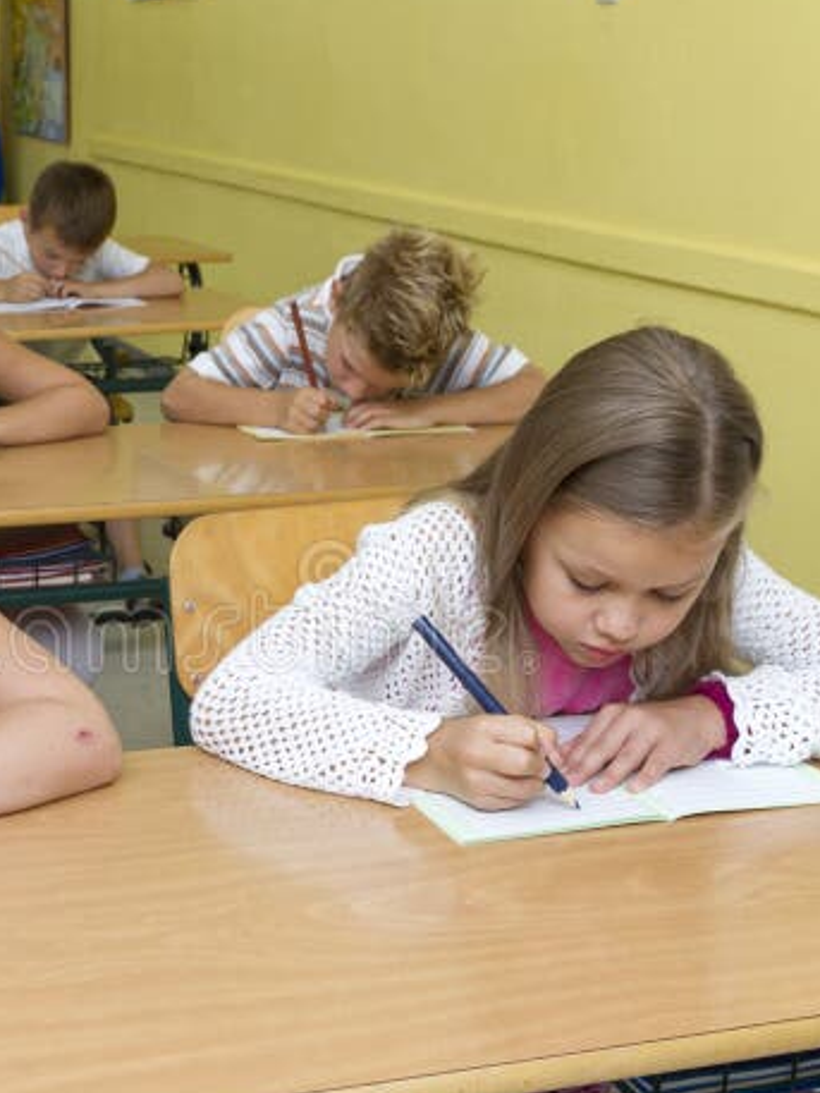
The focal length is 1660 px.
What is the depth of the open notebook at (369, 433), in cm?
277.0
